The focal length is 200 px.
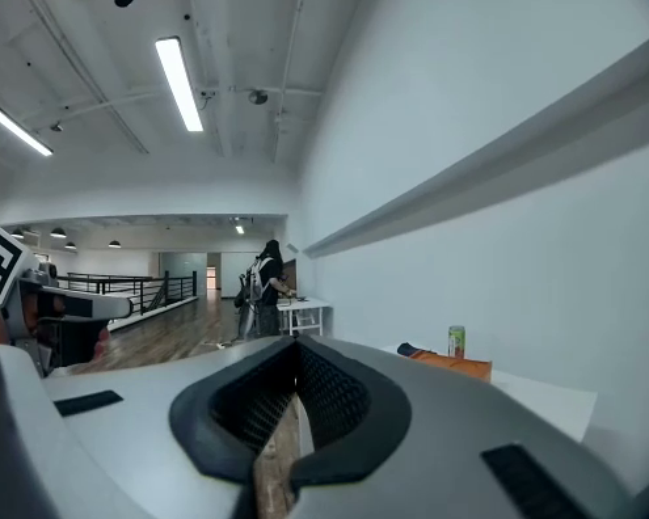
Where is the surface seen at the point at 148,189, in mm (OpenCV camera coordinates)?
(-2823, -1093, 2368)

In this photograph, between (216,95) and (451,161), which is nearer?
(451,161)

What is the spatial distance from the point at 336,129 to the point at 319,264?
5.550 feet

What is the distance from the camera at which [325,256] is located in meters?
2.477

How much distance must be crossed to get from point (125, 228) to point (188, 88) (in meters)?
4.922

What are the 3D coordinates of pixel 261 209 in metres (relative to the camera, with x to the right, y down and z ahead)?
(-0.999, -0.802, 2.992)

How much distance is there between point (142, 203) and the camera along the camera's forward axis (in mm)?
2318

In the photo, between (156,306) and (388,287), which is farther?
(156,306)

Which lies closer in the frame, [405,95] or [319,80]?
[405,95]

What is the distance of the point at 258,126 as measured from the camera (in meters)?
2.398

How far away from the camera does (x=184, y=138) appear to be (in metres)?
2.332

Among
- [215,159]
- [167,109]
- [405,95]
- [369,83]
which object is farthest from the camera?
[215,159]

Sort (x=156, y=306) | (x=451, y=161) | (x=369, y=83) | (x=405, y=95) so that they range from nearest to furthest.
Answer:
(x=451, y=161)
(x=405, y=95)
(x=369, y=83)
(x=156, y=306)

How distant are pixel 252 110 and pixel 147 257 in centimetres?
463.5

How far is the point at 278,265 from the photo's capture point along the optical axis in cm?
230.4

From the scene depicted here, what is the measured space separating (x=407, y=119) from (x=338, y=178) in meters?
0.854

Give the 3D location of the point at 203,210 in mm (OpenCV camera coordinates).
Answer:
(-1860, -743, 2677)

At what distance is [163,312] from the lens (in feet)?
13.180

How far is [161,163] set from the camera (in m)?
2.466

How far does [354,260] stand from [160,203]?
3.026m

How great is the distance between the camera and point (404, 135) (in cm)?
81.8

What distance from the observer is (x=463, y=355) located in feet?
2.001

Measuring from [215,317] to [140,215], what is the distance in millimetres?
2717
